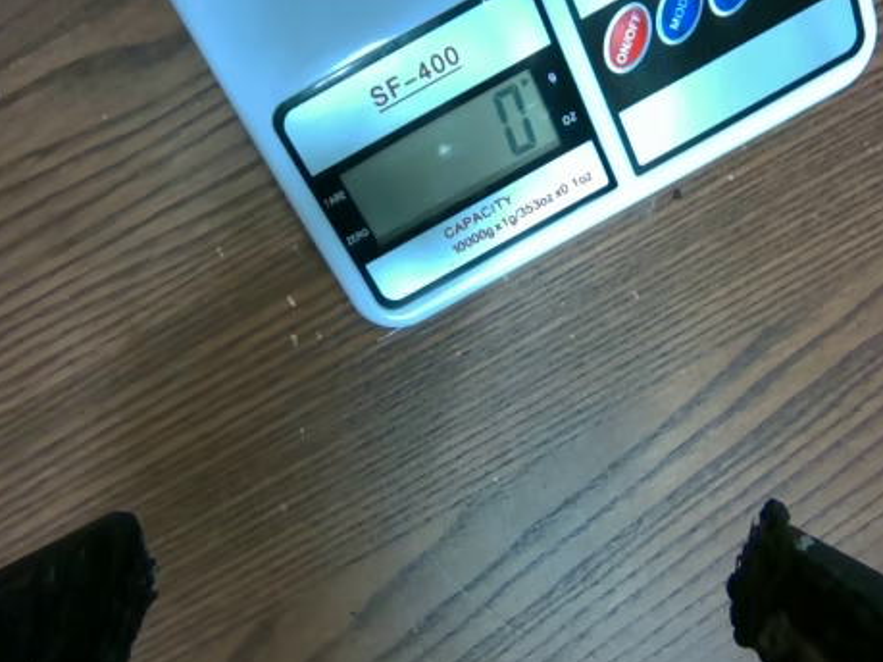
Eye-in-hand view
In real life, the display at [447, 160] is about 5.1 cm long.
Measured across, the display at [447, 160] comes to 2.0 cm.
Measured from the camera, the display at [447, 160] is 15.1 cm away.
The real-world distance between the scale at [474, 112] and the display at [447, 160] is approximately 1.3 cm.
